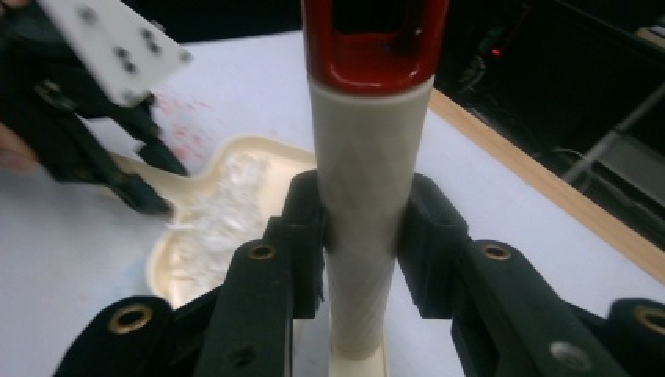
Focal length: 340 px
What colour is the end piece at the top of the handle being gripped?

Dark red

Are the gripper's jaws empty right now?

No, the jaws are closed around an upright handle.

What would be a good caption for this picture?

A black robot gripper holds an upright handle over a white table, beside a cream pan of white scraps.

Can you tell if the pan near (x=228, y=212) is more than 10 centimeters away from the camera? Answer yes or no.

yes

hey which is further back, the surface at (x=479, y=145) or the brush handle near (x=364, y=204)

the surface at (x=479, y=145)

